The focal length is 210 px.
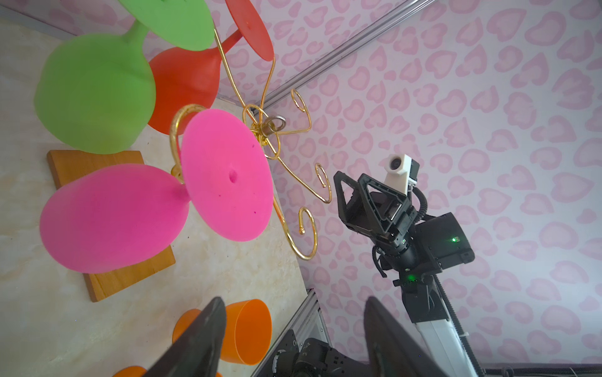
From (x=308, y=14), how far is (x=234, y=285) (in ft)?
2.220

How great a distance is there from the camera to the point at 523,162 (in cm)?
56.3

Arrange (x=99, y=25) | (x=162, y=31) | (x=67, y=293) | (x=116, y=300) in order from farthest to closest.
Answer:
(x=99, y=25), (x=116, y=300), (x=67, y=293), (x=162, y=31)

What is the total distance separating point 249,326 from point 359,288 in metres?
0.530

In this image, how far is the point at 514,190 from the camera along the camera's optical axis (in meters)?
0.575

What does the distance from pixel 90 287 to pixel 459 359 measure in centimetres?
56.9

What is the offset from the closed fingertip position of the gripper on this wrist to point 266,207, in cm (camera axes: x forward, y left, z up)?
(5.6, 1.8, 3.9)

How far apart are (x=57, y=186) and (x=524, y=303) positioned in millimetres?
1061

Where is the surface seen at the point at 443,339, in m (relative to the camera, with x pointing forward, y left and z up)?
(0.338, -0.243, -0.226)

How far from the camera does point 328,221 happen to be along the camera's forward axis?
0.811 meters

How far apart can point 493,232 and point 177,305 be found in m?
0.822

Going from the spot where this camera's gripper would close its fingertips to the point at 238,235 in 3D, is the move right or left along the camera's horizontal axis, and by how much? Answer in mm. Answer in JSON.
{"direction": "left", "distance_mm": 30}

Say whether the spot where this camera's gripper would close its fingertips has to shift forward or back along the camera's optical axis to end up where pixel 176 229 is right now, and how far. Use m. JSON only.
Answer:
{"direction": "forward", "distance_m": 0.079}

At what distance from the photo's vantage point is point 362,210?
347 millimetres

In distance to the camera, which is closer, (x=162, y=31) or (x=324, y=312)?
(x=162, y=31)

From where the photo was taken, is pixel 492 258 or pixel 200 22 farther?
pixel 492 258

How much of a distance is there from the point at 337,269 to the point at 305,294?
148mm

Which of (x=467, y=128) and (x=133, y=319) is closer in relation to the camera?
(x=133, y=319)

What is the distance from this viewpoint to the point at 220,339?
88mm

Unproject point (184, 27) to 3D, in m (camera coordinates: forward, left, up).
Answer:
(0.148, 0.076, 0.106)

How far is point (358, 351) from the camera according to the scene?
2.594 feet

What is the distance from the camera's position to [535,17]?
1.729 ft

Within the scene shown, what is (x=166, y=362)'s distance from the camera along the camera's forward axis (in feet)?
0.200

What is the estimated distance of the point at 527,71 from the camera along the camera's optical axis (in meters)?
0.543

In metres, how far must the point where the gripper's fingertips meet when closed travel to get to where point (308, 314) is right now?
0.757

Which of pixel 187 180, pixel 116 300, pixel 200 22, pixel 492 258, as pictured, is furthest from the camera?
pixel 492 258

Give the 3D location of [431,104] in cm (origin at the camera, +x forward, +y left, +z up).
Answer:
(63.7, -42.1, 23.9)
